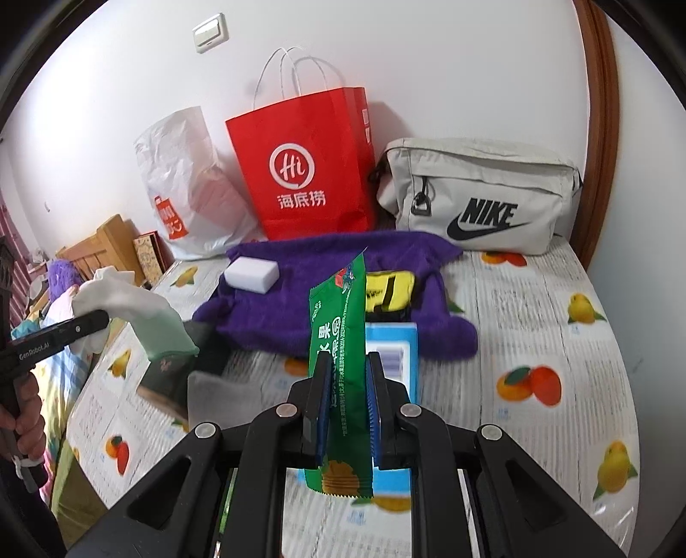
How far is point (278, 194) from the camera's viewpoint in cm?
45.5

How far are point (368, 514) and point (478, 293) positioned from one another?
309mm

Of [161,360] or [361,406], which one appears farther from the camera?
[161,360]

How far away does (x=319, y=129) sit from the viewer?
35.5 cm

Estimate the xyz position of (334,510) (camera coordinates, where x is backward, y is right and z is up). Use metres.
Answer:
(-0.177, -0.013, -0.197)

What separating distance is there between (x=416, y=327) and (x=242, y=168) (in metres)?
0.420

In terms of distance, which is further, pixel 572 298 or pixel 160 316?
pixel 572 298

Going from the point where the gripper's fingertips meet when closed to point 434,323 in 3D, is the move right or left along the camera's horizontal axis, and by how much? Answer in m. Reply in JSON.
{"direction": "right", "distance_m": 0.091}

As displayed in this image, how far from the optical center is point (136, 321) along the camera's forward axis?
0.632 feet

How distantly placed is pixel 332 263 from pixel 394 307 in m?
0.171

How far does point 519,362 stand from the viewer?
0.253 metres

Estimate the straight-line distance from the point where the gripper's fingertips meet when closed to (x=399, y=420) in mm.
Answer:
59

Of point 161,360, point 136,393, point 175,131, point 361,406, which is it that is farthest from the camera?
point 175,131

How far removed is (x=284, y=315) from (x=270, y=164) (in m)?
0.267

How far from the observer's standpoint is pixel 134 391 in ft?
0.966

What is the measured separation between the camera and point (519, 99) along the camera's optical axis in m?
0.322

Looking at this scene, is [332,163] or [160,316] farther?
[332,163]

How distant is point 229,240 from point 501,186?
51.4 centimetres

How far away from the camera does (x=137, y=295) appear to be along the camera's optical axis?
0.193m

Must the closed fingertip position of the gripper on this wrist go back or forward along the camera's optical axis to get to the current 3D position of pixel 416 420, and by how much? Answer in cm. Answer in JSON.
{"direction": "back", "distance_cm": 6.0}

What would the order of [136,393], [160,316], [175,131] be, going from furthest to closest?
[175,131] → [136,393] → [160,316]

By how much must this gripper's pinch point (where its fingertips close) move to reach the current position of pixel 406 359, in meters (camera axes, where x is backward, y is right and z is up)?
(-0.095, 0.050, -0.023)

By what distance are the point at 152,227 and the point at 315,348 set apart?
38.25 inches

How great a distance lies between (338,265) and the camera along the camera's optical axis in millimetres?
428

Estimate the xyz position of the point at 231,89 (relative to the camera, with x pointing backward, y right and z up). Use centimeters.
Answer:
(-41.6, -26.0, 45.1)

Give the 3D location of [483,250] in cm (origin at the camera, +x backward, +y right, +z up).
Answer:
(-40.8, 23.2, 7.1)

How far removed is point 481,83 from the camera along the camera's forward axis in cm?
32.9
